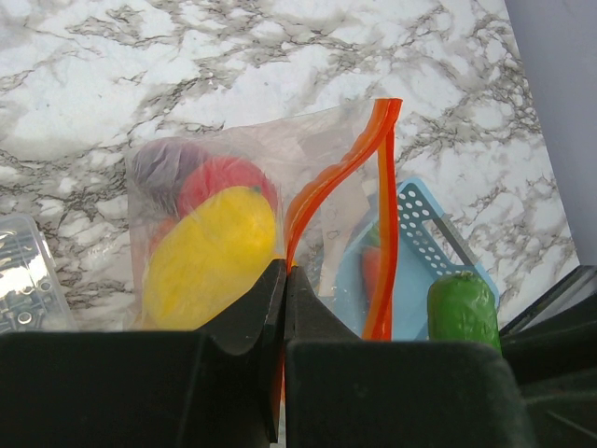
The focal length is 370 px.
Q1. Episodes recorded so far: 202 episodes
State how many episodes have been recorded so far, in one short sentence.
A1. So far, 202 episodes have been recorded.

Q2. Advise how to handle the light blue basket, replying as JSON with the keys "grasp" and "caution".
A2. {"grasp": "Pinch the rim from above", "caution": "Keep it level so that nothing inside falls out"}

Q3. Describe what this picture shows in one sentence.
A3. A black gripper is over a marbled surface with a clear, orange-edged bag holding yellow, red and purple items, next to a light blue basket and a clear plastic container.

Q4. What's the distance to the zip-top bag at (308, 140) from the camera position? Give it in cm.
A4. 44.4 cm

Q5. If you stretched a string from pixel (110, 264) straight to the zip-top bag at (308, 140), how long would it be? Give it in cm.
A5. 25.6 cm

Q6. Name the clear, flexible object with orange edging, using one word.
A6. Bag

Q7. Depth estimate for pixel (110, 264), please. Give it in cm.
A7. 34.1 cm

